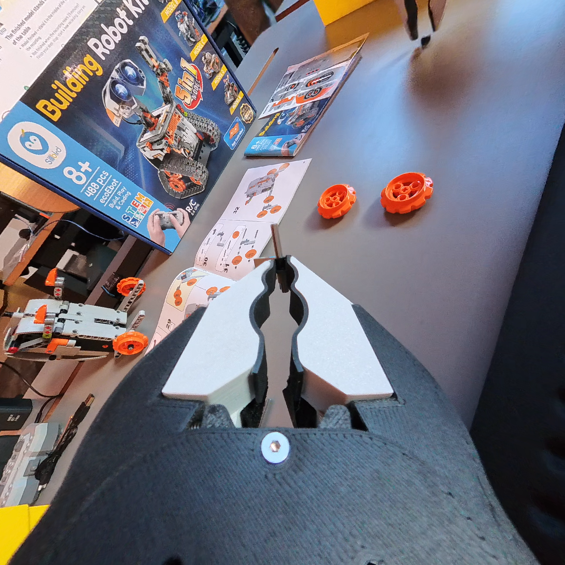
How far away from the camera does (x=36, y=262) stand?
4.103ft

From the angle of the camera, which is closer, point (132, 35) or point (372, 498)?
point (372, 498)

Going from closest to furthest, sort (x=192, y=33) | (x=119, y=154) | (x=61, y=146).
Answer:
1. (x=61, y=146)
2. (x=119, y=154)
3. (x=192, y=33)

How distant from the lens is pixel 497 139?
7.41 inches

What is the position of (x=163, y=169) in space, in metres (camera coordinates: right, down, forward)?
(-0.183, -0.174, 0.363)

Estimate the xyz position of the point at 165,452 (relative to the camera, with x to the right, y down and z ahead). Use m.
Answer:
(-0.024, 0.035, 0.049)

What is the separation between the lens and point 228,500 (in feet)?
0.142

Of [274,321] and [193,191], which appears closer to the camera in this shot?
[274,321]

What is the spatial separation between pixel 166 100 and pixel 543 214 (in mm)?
442

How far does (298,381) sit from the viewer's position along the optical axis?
0.244 ft

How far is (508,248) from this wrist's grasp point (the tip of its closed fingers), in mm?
148

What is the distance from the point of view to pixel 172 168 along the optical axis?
0.373 m

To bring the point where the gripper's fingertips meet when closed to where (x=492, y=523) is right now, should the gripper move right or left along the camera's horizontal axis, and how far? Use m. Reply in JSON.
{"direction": "right", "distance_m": 0.039}

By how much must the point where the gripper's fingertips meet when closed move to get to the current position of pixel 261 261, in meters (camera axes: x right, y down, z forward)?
(-0.013, 0.000, 0.004)

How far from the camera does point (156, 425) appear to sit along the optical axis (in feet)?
0.190

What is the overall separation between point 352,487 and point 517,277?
0.535ft

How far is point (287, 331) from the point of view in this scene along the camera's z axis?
0.720 feet

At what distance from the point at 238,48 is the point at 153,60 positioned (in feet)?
7.900

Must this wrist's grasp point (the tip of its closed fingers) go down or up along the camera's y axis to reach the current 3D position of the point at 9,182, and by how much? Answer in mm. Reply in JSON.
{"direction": "up", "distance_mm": 125}

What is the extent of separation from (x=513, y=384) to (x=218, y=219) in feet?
1.203

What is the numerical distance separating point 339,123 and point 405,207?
0.185 meters

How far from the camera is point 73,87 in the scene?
275 millimetres

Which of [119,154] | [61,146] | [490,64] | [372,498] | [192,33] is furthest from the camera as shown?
[192,33]

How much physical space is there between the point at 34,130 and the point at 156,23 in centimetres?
21.1

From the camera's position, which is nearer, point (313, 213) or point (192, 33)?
point (313, 213)

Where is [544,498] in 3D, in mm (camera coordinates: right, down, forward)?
(105, 87, 95)

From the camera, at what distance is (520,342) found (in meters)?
0.121
